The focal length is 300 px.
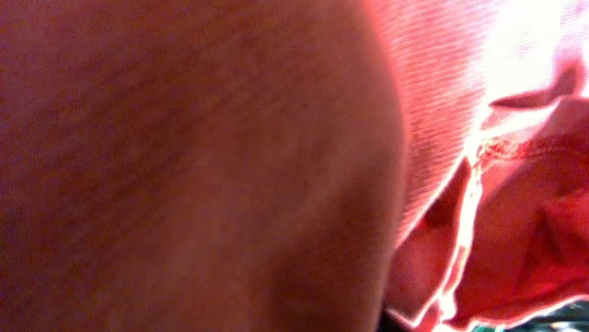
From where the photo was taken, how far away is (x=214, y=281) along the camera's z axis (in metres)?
0.057

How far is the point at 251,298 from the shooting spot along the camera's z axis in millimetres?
63

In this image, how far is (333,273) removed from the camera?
0.224ft

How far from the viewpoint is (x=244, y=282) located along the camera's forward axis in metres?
0.061

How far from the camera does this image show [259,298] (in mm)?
64

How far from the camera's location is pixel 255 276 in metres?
0.063
